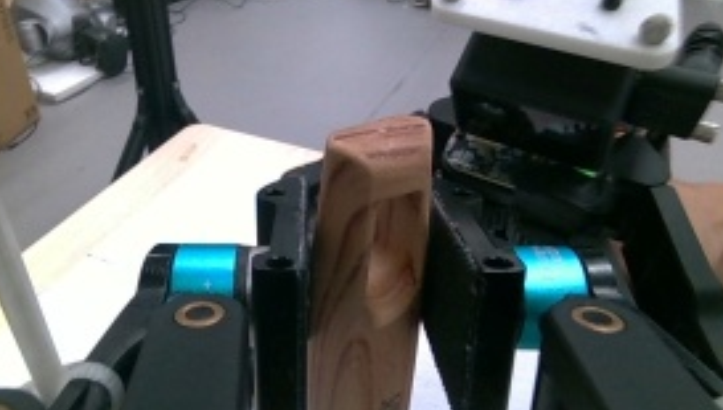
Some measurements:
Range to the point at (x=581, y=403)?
6.4 cm
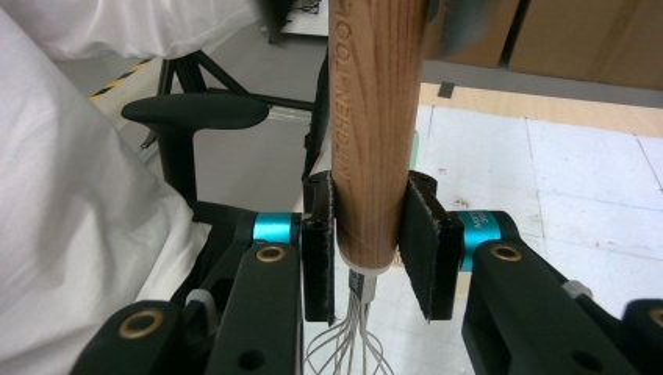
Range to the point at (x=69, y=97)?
33.1 cm
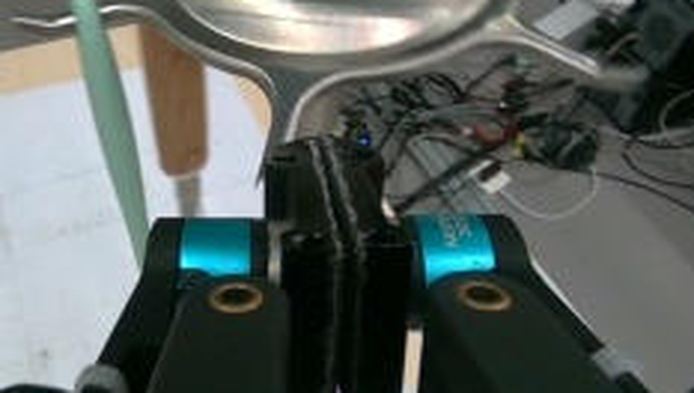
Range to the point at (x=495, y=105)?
167.0 cm
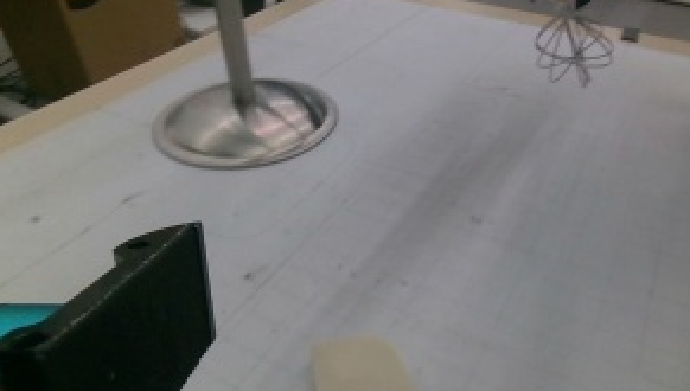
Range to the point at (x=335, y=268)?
30.2 cm
